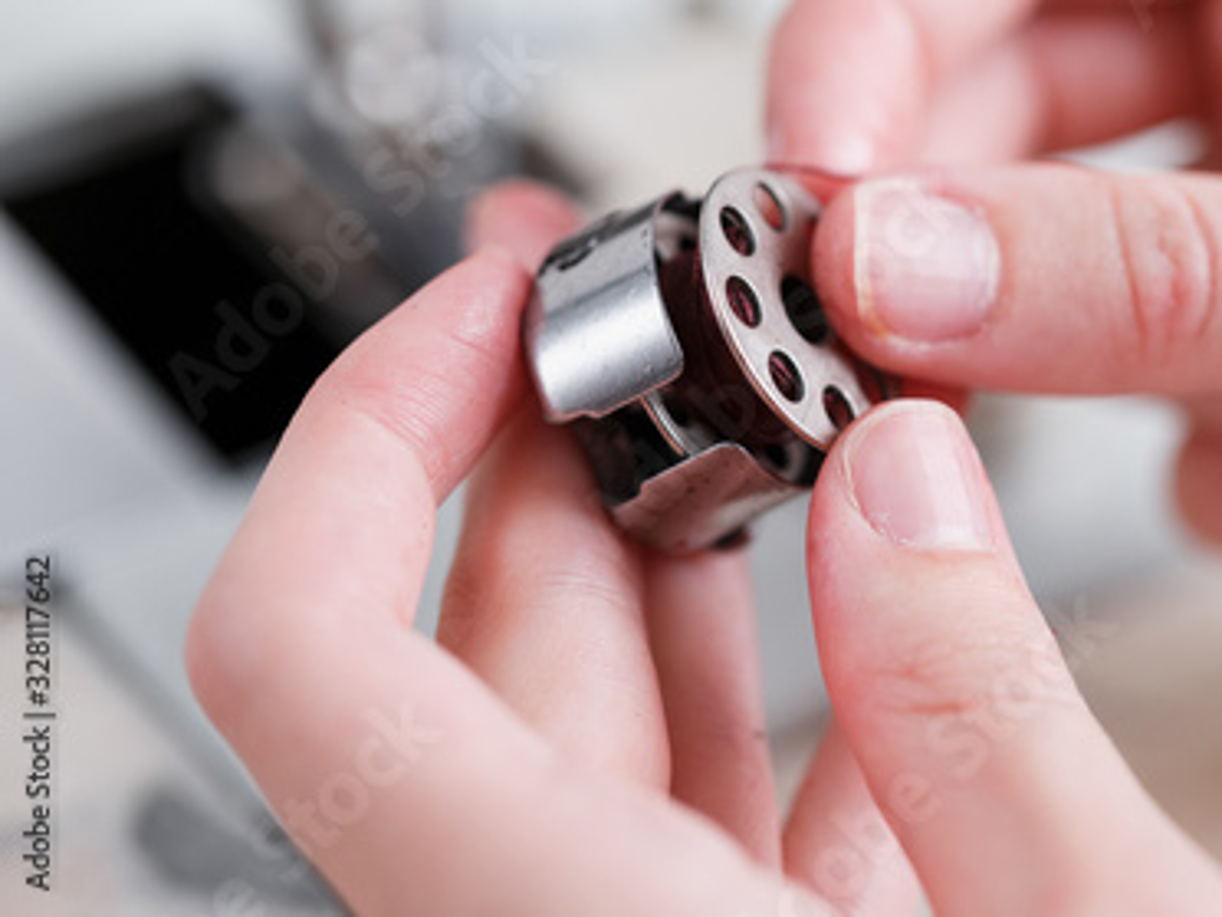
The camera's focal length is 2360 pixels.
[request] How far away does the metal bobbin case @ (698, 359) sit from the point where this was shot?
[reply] 6.6 inches
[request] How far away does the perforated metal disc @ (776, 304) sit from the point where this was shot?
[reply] 6.8 inches
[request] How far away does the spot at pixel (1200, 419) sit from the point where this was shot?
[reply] 10.0 inches
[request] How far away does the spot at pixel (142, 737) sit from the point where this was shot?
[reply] 7.3 inches
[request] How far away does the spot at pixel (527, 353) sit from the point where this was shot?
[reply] 6.7 inches
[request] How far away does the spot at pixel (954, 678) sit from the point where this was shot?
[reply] 5.9 inches
